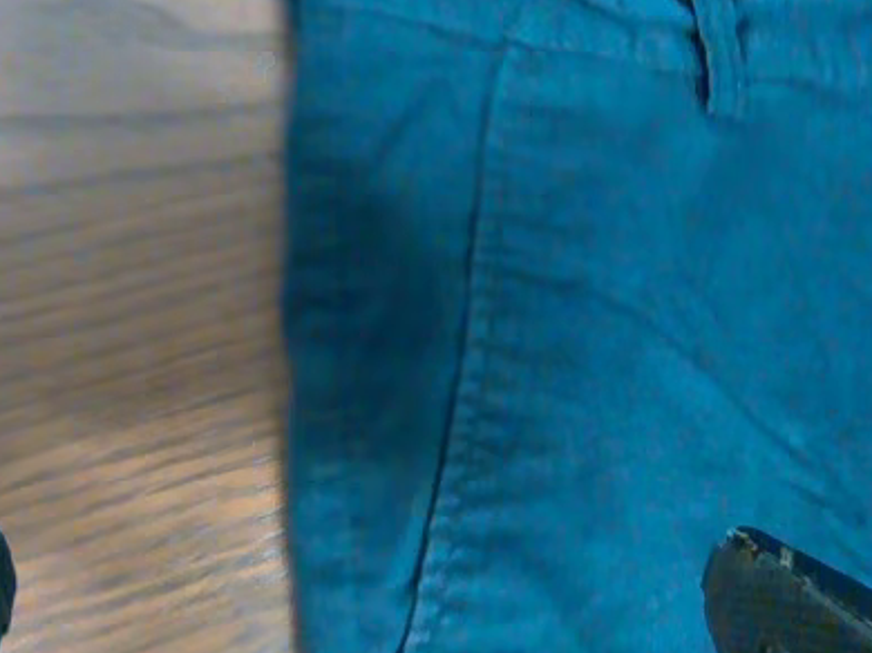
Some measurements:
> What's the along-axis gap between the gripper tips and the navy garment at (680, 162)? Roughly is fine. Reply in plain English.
5 inches ahead.
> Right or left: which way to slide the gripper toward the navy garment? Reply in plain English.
Right.
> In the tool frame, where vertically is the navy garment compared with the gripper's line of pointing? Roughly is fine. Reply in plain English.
That's 1 inch up, gripper frame.
